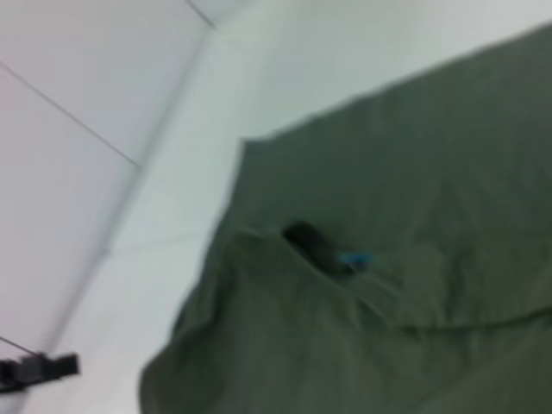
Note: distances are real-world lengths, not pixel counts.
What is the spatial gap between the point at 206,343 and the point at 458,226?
0.302 meters

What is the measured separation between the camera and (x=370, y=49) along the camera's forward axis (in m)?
0.738

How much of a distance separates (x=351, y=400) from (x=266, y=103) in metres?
0.591

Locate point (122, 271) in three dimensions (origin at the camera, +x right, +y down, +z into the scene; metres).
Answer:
(-0.277, 0.109, 0.920)

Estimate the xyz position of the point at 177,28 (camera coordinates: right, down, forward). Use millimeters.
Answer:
(-227, -395, 1155)

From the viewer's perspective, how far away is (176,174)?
1.005m

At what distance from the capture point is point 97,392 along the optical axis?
2.398 feet

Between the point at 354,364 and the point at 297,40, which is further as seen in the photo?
the point at 297,40

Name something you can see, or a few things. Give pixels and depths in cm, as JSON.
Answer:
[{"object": "label", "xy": [353, 258], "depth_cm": 50.2}, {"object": "shirt", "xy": [414, 260], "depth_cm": 44.3}]

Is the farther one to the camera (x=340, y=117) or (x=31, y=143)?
(x=31, y=143)

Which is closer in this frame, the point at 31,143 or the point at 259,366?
the point at 259,366

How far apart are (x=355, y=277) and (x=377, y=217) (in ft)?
0.219

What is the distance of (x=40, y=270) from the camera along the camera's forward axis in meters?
0.905

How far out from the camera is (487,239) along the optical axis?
0.405 meters

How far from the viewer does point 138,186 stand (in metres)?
1.049

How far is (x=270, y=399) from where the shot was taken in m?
0.468

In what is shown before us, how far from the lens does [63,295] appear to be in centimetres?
92.5

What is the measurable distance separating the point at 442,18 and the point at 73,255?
2.354ft
